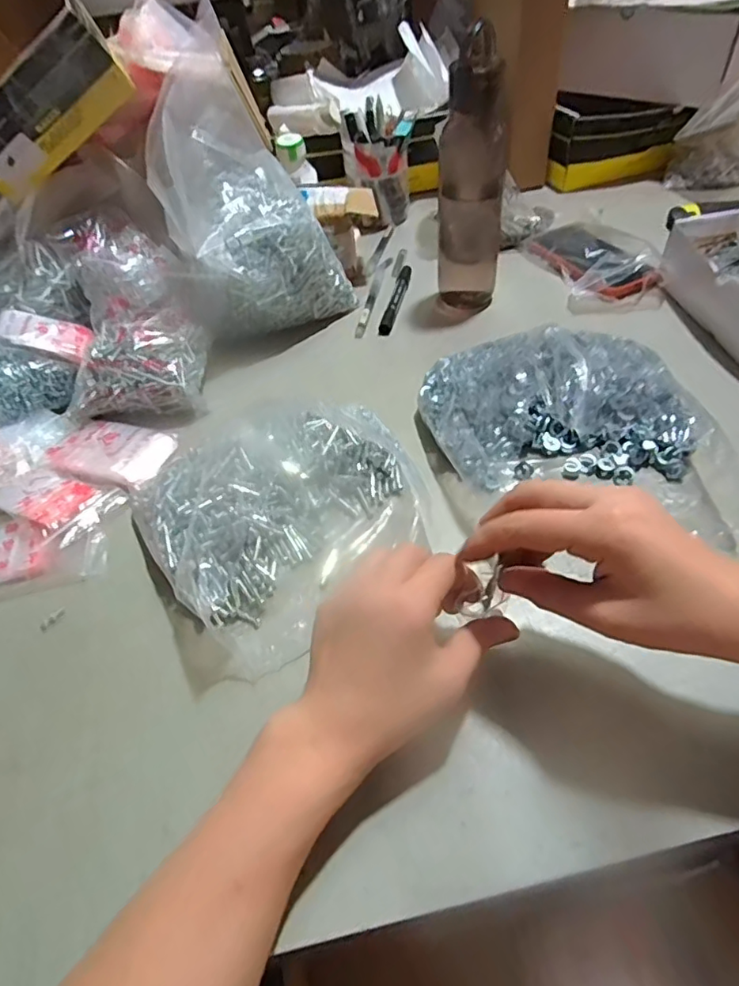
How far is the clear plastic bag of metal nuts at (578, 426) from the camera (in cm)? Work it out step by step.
Opposite edges: (417, 414), (732, 450)
Physical size ≈ 26.8 cm
Apparent size = √((732 - 417)² + (450 - 414)²) = 317 px
Focal length ≈ 550 px
Distance from the camera = focal length · physical size / apparent size = 550 · 26.8 / 317 = 46.5 cm
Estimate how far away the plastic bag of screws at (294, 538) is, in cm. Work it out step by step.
Opposite edges: (172, 595), (412, 463)
Physical size ≈ 21.9 cm
Apparent size = √((412 - 172)² + (595 - 463)²) = 274 px
Distance from the camera = focal length · physical size / apparent size = 550 · 21.9 / 274 = 44.0 cm
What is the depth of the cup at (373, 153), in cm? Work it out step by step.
Opposite edges: (391, 111), (383, 225)
Physical size ≈ 16.1 cm
Apparent size = √((391 - 383)² + (225 - 111)²) = 114 px
Distance from the camera = focal length · physical size / apparent size = 550 · 16.1 / 114 = 77.7 cm
